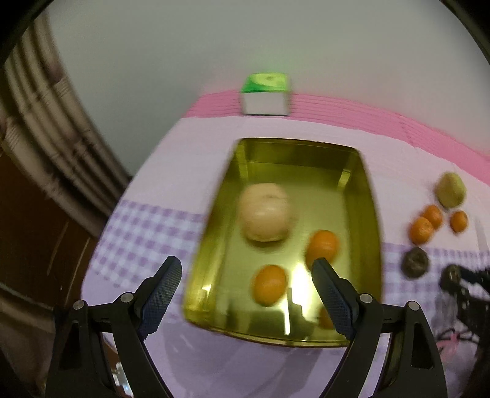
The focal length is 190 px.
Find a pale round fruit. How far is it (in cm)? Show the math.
Location: (264, 205)
Edges: (264, 183), (267, 241)
Apparent span = sqrt((267 - 264)^2 + (241 - 183)^2) = 58 px
Real span: about 6.3 cm
Depth = focal length * real span / apparent span = 190 * 6.3 / 58 = 20.6 cm
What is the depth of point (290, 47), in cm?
32.1
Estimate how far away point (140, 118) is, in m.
0.612
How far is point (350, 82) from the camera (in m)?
0.348
